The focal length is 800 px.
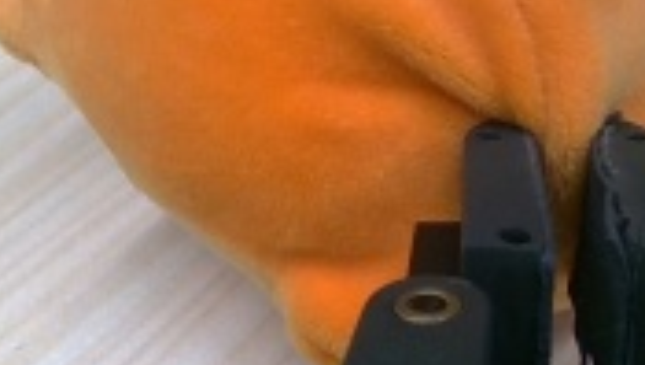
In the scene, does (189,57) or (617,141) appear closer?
(617,141)

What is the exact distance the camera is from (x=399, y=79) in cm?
9.7

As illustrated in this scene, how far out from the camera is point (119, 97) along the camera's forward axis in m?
0.116

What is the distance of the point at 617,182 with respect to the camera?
0.268 ft

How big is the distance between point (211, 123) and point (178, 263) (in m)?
0.079

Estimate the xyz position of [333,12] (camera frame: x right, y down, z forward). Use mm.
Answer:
(2, -20, 96)

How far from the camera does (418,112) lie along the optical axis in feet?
0.318

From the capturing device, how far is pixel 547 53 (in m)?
0.091

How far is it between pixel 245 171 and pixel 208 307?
7.8cm

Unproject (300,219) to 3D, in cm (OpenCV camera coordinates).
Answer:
(-0.2, 0.5, 10.5)

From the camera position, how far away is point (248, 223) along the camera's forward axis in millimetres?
110

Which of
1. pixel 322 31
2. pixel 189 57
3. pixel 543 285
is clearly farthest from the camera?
pixel 189 57

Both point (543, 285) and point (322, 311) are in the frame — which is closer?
point (543, 285)

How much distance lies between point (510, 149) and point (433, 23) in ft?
0.056

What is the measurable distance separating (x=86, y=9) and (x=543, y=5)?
62 mm

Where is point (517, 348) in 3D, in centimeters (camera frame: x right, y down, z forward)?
(1.9, 1.6, 7.6)

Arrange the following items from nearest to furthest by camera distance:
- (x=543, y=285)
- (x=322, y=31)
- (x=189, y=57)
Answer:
(x=543, y=285)
(x=322, y=31)
(x=189, y=57)

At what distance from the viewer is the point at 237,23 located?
114 mm

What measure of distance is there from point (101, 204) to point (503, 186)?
0.136 metres

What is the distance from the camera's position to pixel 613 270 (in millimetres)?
75

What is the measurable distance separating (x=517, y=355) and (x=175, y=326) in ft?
0.363

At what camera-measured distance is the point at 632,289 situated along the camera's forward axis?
0.237 ft
